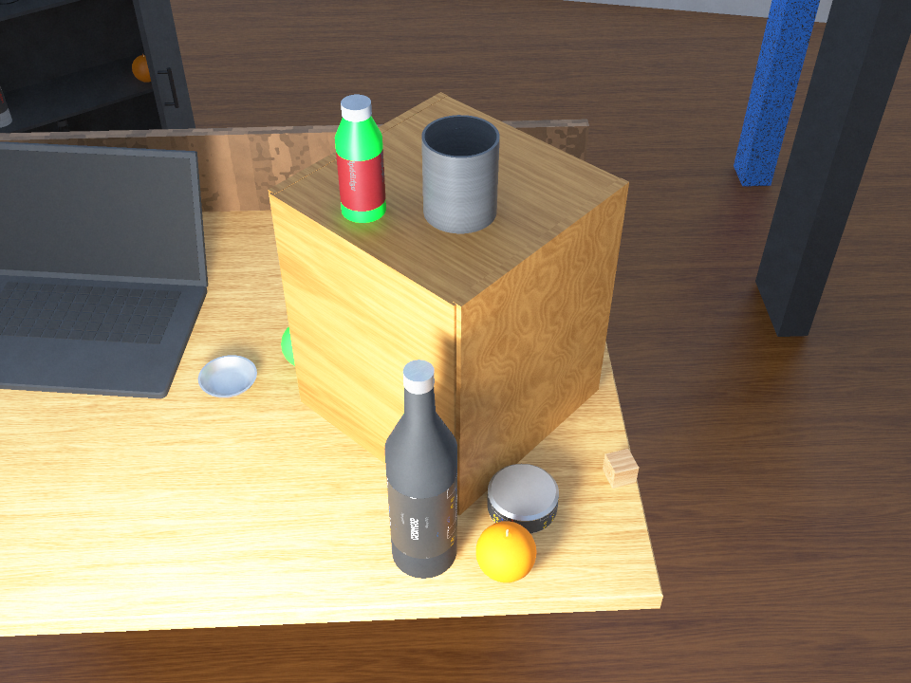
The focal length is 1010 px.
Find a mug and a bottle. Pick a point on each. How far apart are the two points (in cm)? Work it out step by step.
Mug: at (460, 179), depth: about 101.7 cm
Bottle: at (421, 480), depth: about 102.9 cm
Offset across the image: about 30.7 cm
Depth offset = 102.9 - 101.7 = 1.2 cm
Total distance = sqrt(offset across the image^2 + depth offset^2) = sqrt(30.7^2 + 1.2^2) = 30.7 cm
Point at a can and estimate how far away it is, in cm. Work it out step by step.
Pixel: (523, 496)
Edge pixels: (488, 485), (557, 507)
Size in the image = sqrt((557 - 488)^2 + (507 - 485)^2) = 72 px
Physical size: about 8.5 cm
Distance = focal length * physical size / size in the image = 1010 * 8.5 / 72 = 119.2 cm
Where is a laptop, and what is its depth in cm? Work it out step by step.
Pixel: (98, 267)
Edge pixels: (103, 147), (103, 395)
Size in the image = 395 - 147 = 248 px
Physical size: about 35.3 cm
Distance = focal length * physical size / size in the image = 1010 * 35.3 / 248 = 143.8 cm
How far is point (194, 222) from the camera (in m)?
1.46
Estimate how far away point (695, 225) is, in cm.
298.5
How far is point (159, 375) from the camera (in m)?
1.37
